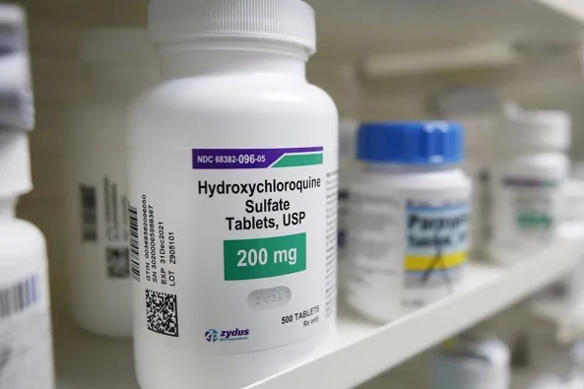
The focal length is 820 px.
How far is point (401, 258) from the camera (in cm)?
35.7
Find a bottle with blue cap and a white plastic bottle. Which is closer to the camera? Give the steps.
Bottle with blue cap: at (407, 218), depth ≈ 35.6 cm
White plastic bottle: at (231, 196), depth ≈ 27.1 cm
Depths: 27.1 < 35.6
Closer to the camera: white plastic bottle
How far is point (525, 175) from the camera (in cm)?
46.1
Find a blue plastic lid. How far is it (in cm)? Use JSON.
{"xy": [411, 143], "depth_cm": 35.9}
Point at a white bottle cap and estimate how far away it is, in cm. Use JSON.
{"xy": [231, 17], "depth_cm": 27.5}
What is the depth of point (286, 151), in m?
0.277
